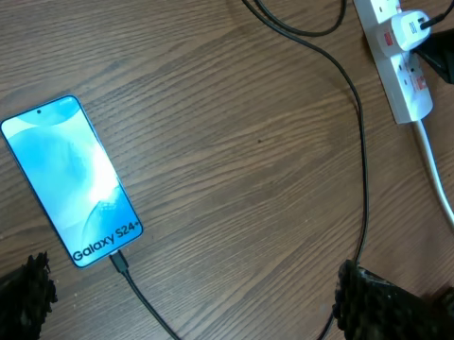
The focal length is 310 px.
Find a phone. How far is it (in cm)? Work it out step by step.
Pixel: (48, 133)
Opposite edges: (35, 107), (113, 250)
Size in pixels = sqrt((113 - 35)^2 + (250 - 107)^2) = 163 px
Actual size: about 15.5 cm
Distance = focal length * actual size / size in pixels = 310 * 15.5 / 163 = 29.5 cm
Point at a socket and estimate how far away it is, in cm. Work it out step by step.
Pixel: (401, 76)
Opposite edges: (376, 63), (411, 52)
Size in pixels = sqrt((411 - 376)^2 + (63 - 52)^2) = 37 px
Actual size: about 5.2 cm
Distance = focal length * actual size / size in pixels = 310 * 5.2 / 37 = 43.6 cm
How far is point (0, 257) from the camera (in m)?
0.279
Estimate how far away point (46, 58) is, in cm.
29.8
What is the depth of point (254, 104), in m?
0.379
